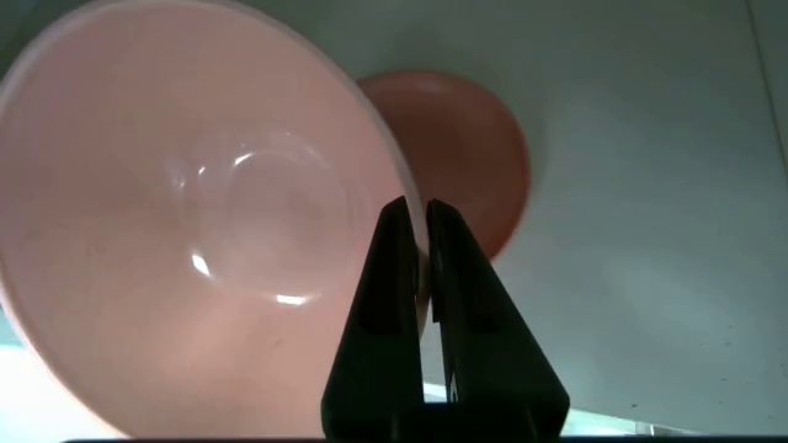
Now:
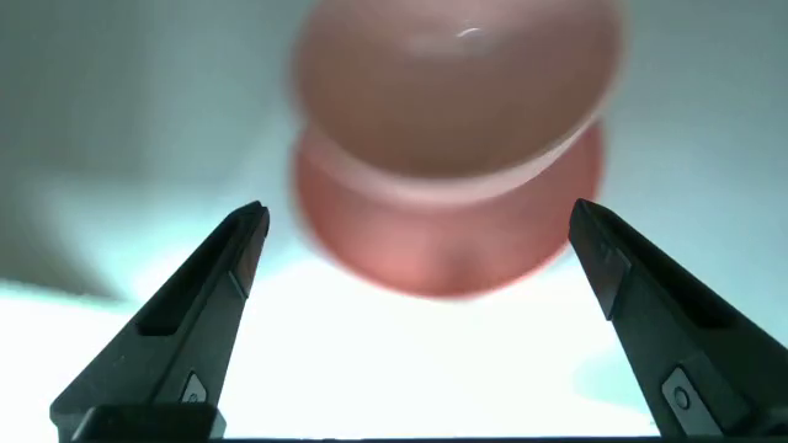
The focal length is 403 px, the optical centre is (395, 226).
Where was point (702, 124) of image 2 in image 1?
[609, 150]
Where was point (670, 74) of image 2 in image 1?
[582, 107]
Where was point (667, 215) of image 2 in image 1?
[579, 232]
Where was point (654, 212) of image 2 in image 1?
[568, 230]
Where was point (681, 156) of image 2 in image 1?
[591, 179]
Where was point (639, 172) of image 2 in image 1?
[555, 195]
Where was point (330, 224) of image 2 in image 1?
hidden
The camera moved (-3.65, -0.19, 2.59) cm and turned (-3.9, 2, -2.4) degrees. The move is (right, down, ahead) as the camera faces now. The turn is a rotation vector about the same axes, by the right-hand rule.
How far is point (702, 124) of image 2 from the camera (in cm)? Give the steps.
Match in image 1: (609, 150)
Lens distortion: small
Without the rotation = (609, 150) rotated by (3.9, -2, 2.4) degrees = (598, 132)
Shift in x = 598 − 702 = -104 px
Pixels from centre = 598 − 395 = 203 px
Depth = (focal length × move right − pixels from centre × move ahead) / shift = (403 × (-3.65) − 203 × 2.59) / (-104) = (-1470.95 − 525.77) / (-104) = -1996.72 / (-104) = 19.2 cm
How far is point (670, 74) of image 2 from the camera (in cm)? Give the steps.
Match in image 1: (582, 107)
Lens distortion: small
Without the rotation = (582, 107) rotated by (3.9, -2, 2.4) degrees = (574, 86)
Shift in x = 574 − 670 = -96 px
Pixels from centre = 574 − 395 = 179 px
Depth = (focal length × move right − pixels from centre × move ahead) / shift = (403 × (-3.65) − 179 × 2.59) / (-96) = (-1470.95 − 463.61) / (-96) = -1934.56 / (-96) = 20.2 cm
